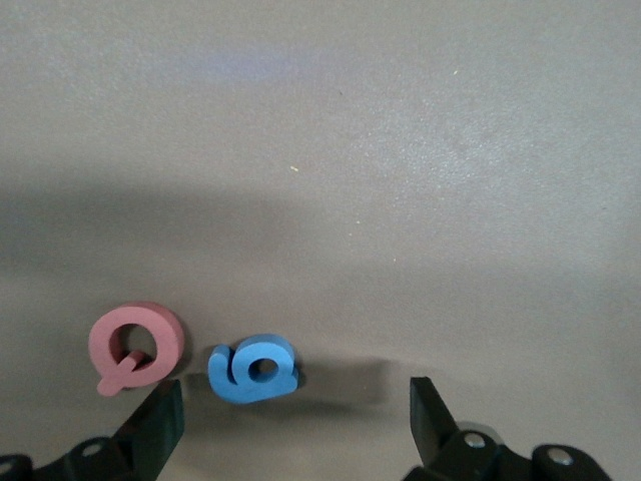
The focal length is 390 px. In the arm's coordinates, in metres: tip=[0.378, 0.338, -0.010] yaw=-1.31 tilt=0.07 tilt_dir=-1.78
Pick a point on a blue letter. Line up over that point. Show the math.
Blue letter: pixel (251, 370)
Where the gripper would land: (297, 383)
Offset right in the picture ≈ -0.018 m
Offset up in the picture ≈ 0.011 m
Picture right, in the arm's axes = (cos(yaw), sin(yaw)) = (cos(-1.31), sin(-1.31)) = (0.258, -0.966)
Picture up, in the arm's axes = (-sin(yaw), cos(yaw)) = (0.966, 0.258)
Move = offset right × picture right + offset up × picture up = -0.018 × (0.258, -0.966) + 0.011 × (0.966, 0.258) = (0.006, 0.020) m
Target = tip + move = (0.378, 0.338) + (0.006, 0.020) = (0.384, 0.358) m
Distance to move = √(0.006² + 0.020²) = 0.021 m
Already lined up (within 0.02 m)? 0.021 ≥ 0.02, so no
